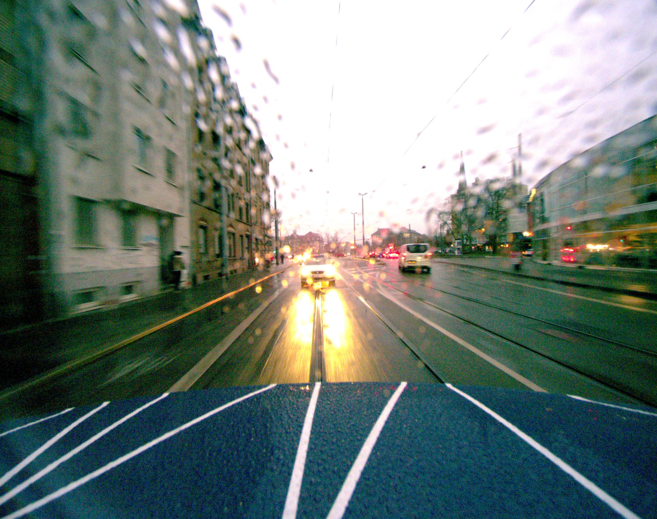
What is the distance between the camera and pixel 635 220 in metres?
14.3

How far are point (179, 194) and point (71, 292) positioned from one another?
5.83 meters

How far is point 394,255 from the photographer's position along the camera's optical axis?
5596cm

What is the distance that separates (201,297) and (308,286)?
188 inches

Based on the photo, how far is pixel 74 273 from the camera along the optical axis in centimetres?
679

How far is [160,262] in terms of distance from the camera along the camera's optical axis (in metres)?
11.6

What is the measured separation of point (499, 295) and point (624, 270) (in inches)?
413

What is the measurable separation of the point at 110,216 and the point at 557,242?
100ft

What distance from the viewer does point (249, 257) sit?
995 inches

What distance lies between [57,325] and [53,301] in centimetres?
64

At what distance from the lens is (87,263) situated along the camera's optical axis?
719 centimetres

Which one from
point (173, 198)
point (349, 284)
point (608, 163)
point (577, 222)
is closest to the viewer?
point (173, 198)

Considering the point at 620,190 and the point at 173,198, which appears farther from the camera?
the point at 620,190

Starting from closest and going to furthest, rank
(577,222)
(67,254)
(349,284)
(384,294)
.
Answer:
(67,254) → (384,294) → (349,284) → (577,222)

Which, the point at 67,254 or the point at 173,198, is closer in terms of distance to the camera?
the point at 67,254

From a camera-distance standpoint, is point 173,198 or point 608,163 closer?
point 173,198

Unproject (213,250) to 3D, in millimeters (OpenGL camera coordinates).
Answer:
(-7432, 556, -16043)

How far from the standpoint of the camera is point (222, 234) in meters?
15.7

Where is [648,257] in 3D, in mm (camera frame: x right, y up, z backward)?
(15502, 98, -12961)

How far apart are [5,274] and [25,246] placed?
0.72m

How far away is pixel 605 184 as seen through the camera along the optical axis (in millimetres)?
14380

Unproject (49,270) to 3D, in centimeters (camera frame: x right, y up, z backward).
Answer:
(-706, -27, -613)

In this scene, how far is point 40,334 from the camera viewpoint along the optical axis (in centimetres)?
552
